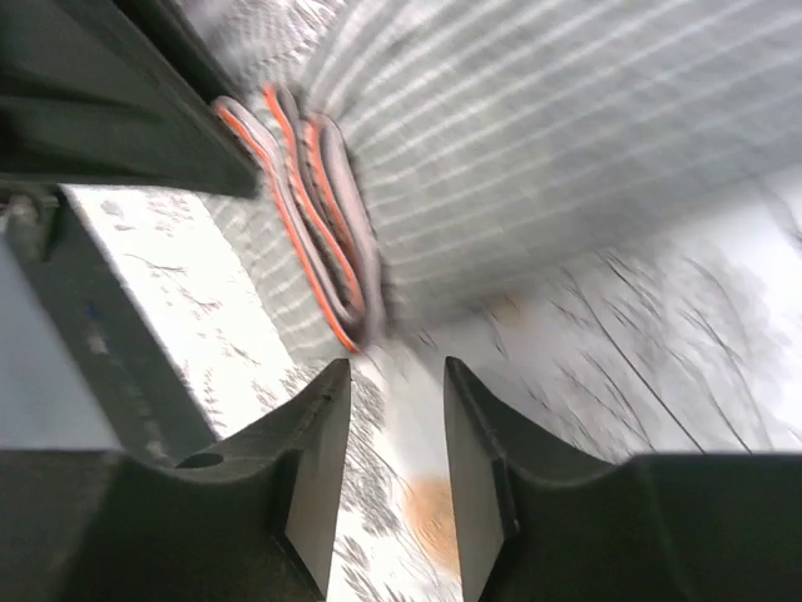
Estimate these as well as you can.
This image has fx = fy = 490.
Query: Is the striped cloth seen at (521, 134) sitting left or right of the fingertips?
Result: right
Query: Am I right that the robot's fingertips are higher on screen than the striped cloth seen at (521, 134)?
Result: no
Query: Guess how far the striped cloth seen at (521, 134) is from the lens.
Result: 11.8 cm
